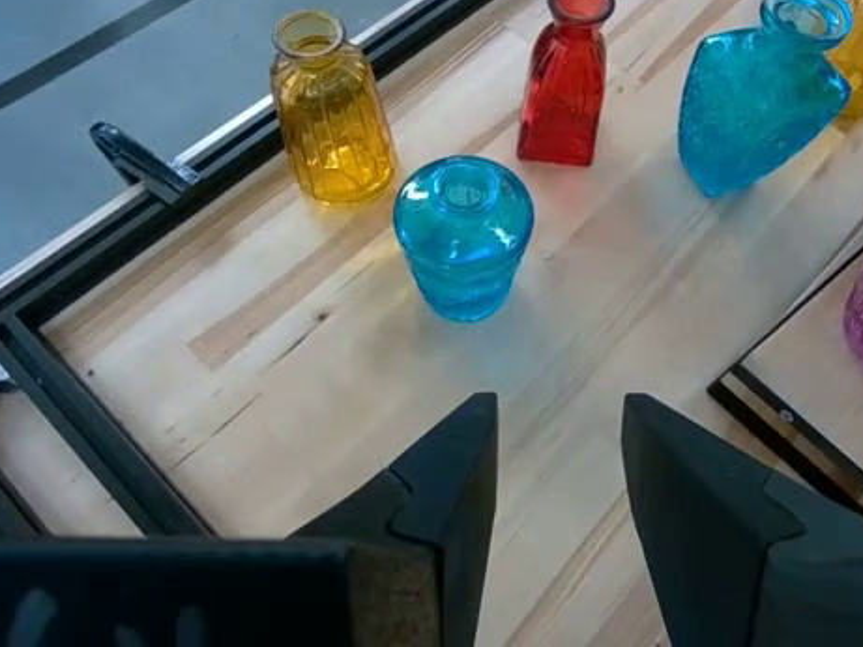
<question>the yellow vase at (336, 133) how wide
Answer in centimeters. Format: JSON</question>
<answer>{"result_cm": 5.5}</answer>
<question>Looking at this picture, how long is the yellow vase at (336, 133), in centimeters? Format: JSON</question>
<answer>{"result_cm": 11.0}</answer>
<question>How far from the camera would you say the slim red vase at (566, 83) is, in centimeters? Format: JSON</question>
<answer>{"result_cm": 35.7}</answer>
